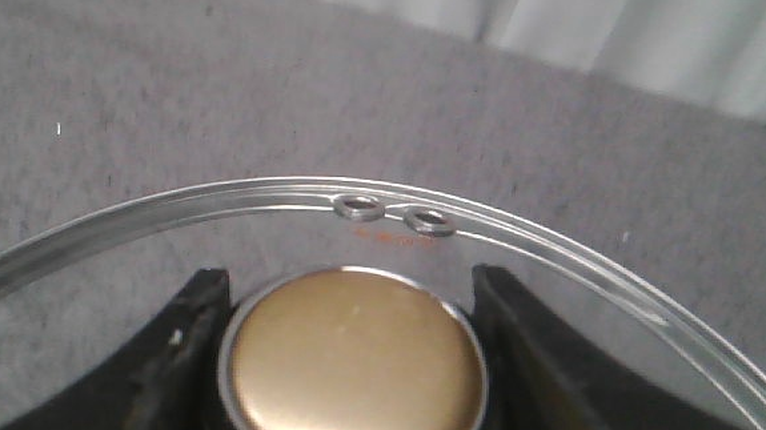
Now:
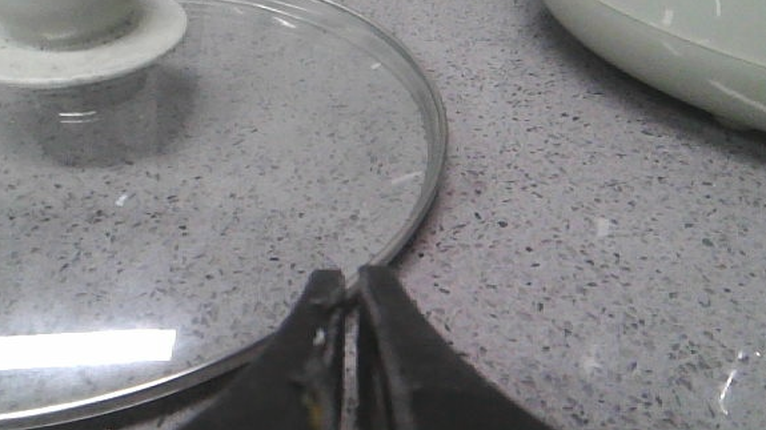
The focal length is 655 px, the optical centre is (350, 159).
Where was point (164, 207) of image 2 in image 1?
out of view
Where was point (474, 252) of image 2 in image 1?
out of view
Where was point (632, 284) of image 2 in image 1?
out of view
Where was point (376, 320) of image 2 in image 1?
on the gripper
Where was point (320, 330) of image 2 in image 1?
on the gripper
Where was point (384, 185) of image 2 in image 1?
out of view
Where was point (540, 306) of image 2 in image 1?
out of view
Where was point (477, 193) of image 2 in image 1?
out of view
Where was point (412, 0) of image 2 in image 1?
out of view
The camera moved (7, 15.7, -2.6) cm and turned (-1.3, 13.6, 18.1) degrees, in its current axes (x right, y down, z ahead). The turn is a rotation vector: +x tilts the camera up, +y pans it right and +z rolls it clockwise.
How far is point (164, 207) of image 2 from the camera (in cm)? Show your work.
Match in image 1: out of view, so can't triangulate
Depth ~ 19.9 cm
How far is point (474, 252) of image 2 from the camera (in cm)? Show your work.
Match in image 1: out of view, so can't triangulate
Depth ~ 19.2 cm
